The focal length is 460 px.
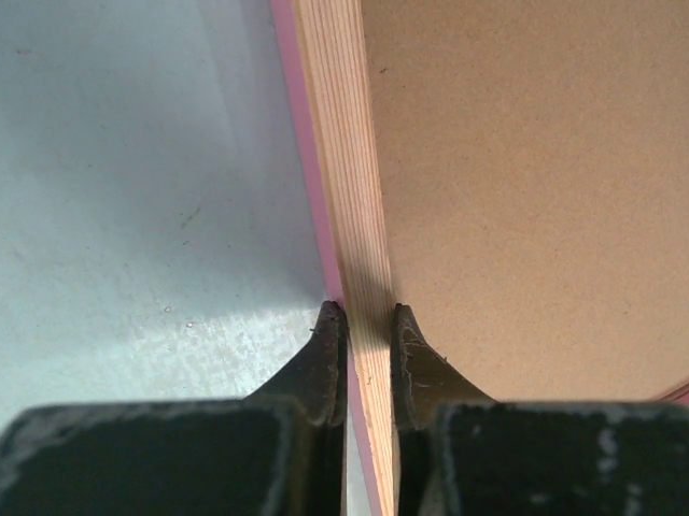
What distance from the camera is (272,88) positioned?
0.121 meters

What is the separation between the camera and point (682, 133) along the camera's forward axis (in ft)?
0.589

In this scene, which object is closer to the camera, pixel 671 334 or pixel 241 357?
pixel 241 357

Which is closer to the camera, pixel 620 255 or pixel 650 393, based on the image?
pixel 620 255

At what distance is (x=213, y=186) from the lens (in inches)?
5.02

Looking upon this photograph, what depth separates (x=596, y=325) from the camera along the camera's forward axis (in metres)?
0.217

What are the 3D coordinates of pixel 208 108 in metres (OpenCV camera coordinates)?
(-0.034, -0.038, 0.118)

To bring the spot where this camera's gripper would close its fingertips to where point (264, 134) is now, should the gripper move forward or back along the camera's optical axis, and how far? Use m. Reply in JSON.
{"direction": "back", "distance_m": 0.023}

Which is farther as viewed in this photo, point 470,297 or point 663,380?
point 663,380

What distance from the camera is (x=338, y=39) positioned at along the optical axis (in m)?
0.109

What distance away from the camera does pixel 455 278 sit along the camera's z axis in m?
0.169

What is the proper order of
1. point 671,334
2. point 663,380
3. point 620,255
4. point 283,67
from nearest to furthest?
point 283,67
point 620,255
point 671,334
point 663,380

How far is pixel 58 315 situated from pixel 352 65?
3.96 inches

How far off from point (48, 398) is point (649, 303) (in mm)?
258

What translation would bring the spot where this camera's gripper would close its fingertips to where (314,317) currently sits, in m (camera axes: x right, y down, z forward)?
(-0.021, 0.002, 0.009)

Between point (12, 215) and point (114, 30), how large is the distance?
0.049m

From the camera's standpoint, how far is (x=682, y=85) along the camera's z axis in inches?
6.60

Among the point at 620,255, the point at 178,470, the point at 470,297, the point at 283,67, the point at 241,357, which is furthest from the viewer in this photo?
the point at 620,255

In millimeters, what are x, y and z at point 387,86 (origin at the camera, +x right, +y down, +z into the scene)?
(12, -48, 128)

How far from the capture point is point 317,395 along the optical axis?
0.078m

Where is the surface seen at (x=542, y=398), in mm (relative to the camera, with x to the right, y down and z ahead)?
(101, 72, 227)

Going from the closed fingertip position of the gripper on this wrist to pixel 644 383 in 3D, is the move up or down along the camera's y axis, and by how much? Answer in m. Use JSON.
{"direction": "down", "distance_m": 0.057}

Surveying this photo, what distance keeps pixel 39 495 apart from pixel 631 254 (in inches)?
9.04

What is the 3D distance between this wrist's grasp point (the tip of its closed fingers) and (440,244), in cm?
3.4

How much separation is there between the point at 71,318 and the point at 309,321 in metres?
0.068

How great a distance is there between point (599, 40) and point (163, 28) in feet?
0.435

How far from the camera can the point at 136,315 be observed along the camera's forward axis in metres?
0.136
